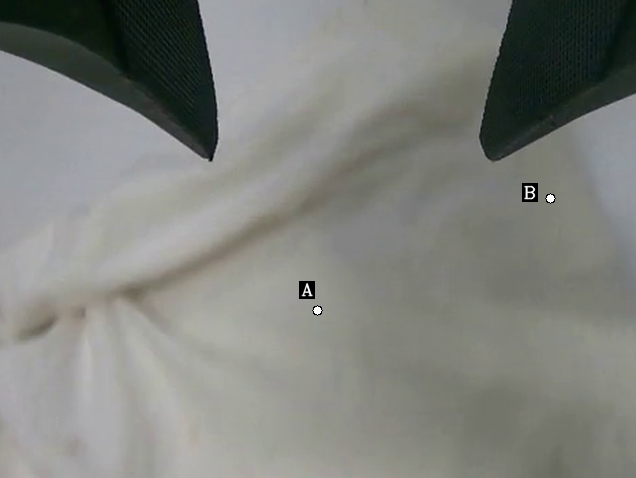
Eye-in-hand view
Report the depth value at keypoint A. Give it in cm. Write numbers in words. twenty-two centimetres
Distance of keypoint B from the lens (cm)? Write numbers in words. nineteen centimetres
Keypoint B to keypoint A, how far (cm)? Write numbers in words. ten centimetres
